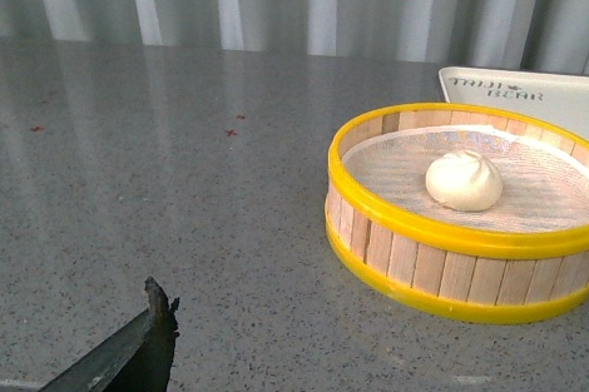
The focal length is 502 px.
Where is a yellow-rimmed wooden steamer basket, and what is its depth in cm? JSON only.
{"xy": [474, 270], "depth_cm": 29.5}
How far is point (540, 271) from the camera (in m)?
0.297
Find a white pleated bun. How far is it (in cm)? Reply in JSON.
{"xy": [464, 178], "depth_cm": 36.4}
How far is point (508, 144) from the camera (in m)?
0.456
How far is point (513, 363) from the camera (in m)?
0.287
